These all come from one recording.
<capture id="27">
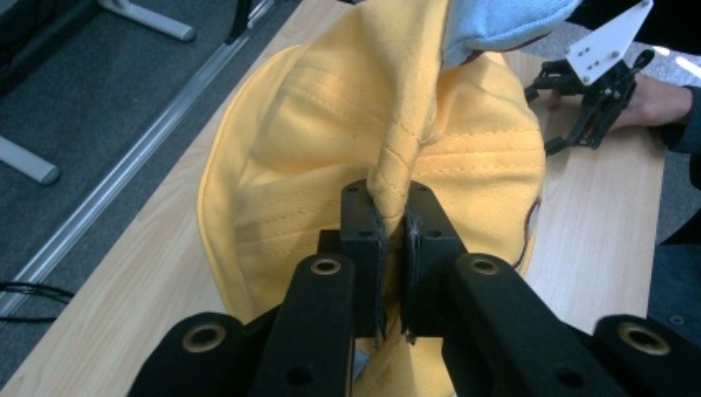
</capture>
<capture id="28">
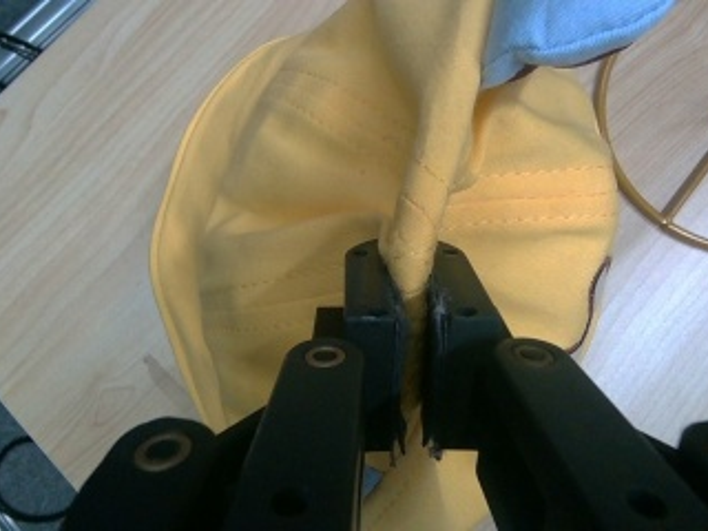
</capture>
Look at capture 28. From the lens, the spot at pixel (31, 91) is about 0.302 m away.
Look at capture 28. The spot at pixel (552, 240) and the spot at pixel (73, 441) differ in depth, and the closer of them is the spot at pixel (552, 240).
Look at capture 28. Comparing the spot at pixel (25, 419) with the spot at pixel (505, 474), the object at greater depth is the spot at pixel (25, 419).
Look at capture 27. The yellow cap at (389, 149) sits 0.093 m from the camera.
